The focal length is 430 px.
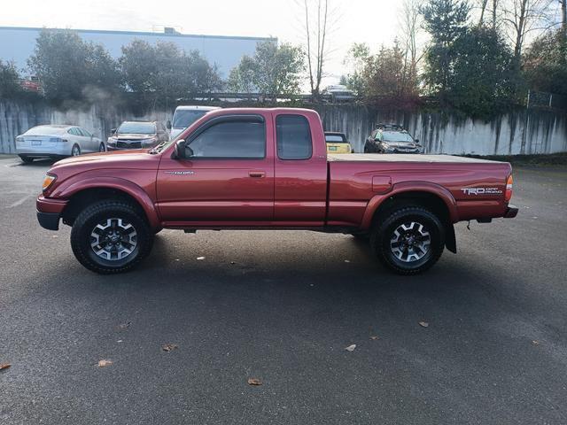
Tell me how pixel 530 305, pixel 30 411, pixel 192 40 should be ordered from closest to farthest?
pixel 30 411 < pixel 530 305 < pixel 192 40

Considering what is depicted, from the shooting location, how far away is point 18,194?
9.83m

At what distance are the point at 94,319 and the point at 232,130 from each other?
2605 millimetres

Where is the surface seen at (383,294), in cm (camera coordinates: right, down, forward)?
(109, 90, 477)

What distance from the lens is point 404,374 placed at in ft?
10.5

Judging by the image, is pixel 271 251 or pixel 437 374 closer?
pixel 437 374

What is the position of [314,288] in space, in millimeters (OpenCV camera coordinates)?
(343, 851, 4887)

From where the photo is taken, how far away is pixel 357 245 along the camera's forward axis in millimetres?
6754

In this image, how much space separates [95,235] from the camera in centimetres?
513

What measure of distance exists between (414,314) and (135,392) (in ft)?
8.68

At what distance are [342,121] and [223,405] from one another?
71.3 ft

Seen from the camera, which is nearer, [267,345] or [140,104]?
[267,345]

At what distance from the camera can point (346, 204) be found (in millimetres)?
5258

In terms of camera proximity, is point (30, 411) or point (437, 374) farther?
point (437, 374)

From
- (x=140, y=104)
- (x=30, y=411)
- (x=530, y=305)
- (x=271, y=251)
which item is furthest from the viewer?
(x=140, y=104)

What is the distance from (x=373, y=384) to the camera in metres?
3.08

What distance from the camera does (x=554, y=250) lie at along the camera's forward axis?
21.3ft

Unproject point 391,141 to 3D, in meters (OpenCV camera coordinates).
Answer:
(4.27, -2.83, 17.25)

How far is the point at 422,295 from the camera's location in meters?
4.76

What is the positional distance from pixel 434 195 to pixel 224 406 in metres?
3.66

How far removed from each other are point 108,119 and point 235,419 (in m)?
22.7

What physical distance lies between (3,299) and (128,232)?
143 centimetres

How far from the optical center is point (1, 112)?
855 inches
